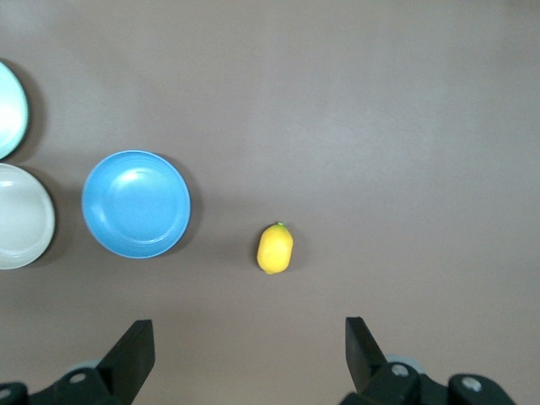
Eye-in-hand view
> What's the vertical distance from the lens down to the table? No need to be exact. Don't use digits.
sixty centimetres
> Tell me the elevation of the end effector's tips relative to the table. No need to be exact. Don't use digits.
forty-five centimetres
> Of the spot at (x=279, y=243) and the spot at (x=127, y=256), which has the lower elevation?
the spot at (x=127, y=256)
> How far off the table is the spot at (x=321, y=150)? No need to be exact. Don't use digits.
zero centimetres
